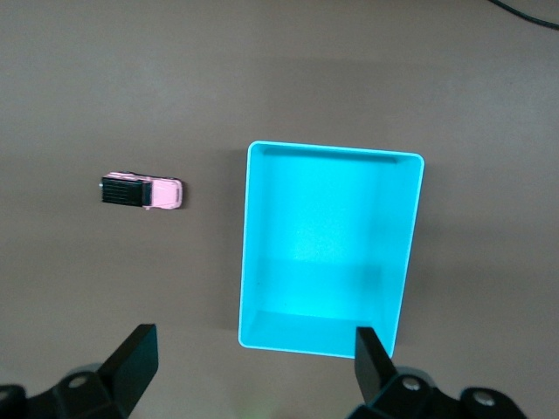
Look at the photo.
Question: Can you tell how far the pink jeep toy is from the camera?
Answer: approximately 51 centimeters

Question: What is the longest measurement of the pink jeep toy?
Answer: approximately 12 centimeters

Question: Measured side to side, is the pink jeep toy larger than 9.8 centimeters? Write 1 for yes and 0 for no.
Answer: 0

